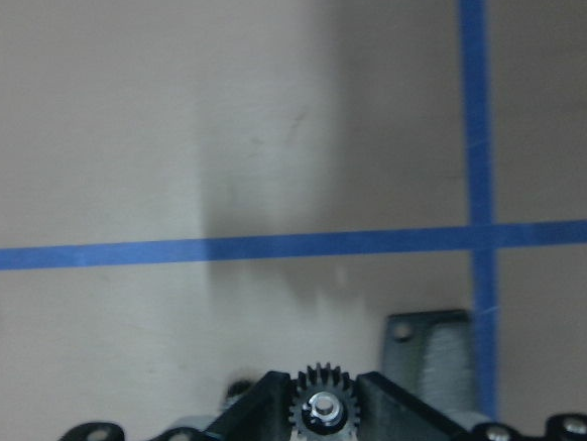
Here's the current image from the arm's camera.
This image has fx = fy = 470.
the surface at 406,197 camera depth: 192 millimetres
the surface at 274,284 distance from viewpoint: 202 millimetres
measured depth of the surface at 475,254: 195 millimetres
